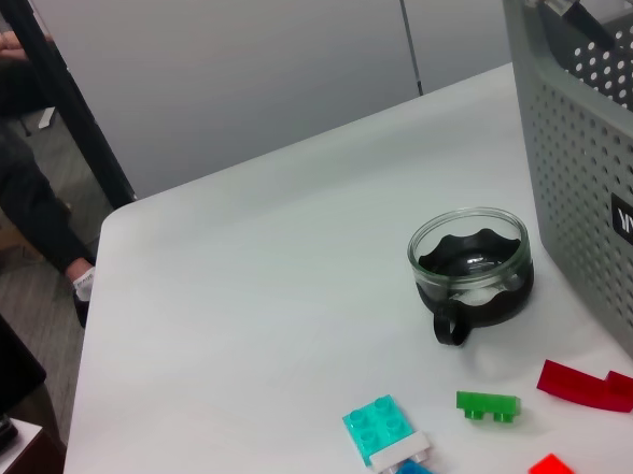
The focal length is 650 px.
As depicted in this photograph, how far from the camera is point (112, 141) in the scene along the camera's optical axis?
82.6 cm

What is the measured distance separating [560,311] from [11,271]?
7.195 ft

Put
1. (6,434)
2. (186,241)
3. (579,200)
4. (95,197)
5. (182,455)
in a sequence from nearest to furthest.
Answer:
(579,200) < (182,455) < (186,241) < (6,434) < (95,197)

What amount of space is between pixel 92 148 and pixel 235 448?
794mm

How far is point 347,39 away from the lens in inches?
30.97

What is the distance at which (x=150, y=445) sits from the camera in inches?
16.44

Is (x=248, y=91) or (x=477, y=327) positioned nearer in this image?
(x=477, y=327)

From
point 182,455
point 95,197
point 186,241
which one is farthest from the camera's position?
point 95,197

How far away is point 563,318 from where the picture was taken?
1.300ft

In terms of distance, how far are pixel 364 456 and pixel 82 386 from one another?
0.239 meters

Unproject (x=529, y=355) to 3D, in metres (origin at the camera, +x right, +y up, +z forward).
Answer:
(0.125, -0.070, 0.382)

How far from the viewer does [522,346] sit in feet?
1.276

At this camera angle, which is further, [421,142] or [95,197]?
[95,197]

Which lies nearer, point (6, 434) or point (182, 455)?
point (182, 455)

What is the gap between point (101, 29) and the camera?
75.0 cm

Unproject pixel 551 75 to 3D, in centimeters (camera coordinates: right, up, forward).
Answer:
(11.1, 7.6, 30.9)

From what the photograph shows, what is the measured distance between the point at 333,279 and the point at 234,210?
0.171 metres

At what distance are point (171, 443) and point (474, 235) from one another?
0.780ft

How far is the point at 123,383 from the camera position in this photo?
47.4cm

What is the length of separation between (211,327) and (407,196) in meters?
0.197

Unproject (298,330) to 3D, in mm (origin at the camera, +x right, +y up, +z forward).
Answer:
(-13, -66, 461)

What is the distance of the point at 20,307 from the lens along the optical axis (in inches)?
80.18

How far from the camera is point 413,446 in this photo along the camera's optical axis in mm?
347
